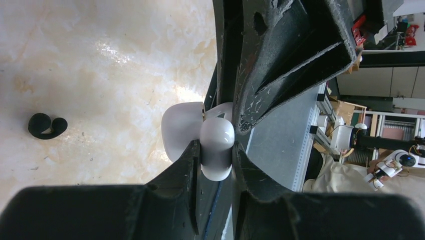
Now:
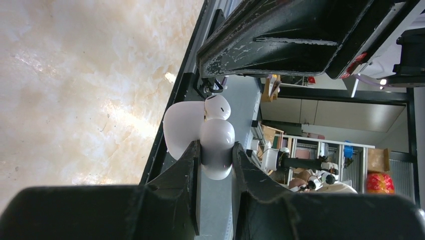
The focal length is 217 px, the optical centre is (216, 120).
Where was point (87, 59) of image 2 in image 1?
[129, 40]
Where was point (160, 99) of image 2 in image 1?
[204, 74]
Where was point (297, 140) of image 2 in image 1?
[386, 117]
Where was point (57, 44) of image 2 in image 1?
[102, 30]
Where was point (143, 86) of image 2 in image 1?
[185, 61]
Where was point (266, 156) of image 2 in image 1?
[337, 133]
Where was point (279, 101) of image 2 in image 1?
[362, 72]
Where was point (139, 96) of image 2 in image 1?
[181, 71]
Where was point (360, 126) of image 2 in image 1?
out of view
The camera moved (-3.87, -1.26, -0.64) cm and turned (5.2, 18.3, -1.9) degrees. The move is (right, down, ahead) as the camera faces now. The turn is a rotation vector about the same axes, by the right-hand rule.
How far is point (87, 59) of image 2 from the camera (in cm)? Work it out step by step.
In image 1: (129, 40)
Lens distortion: small
Corrected for the turn = (129, 40) rotated by (-5.2, -18.3, 1.9) degrees = (41, 43)
Disparity in x = 41 - 87 = -46 px
Pixels from centre = 41 - 216 = -175 px
Depth = (focal length * move right - pixels from centre * move ahead) / disparity = (217 * (-3.87) - (-175) * (-0.64)) / (-46) = (-839.79 - 112) / (-46) = -951.79 / (-46) = 20.7 cm
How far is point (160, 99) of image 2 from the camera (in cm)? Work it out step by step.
In image 1: (204, 74)
Lens distortion: small
Corrected for the turn = (204, 74) rotated by (-5.2, -18.3, 1.9) degrees = (133, 90)
Disparity in x = 133 - 160 = -27 px
Pixels from centre = 133 - 216 = -83 px
Depth = (focal length * move right - pixels from centre * move ahead) / disparity = (217 * (-3.87) - (-83) * (-0.64)) / (-27) = (-839.79 - 53.12) / (-27) = -892.91 / (-27) = 33.1 cm
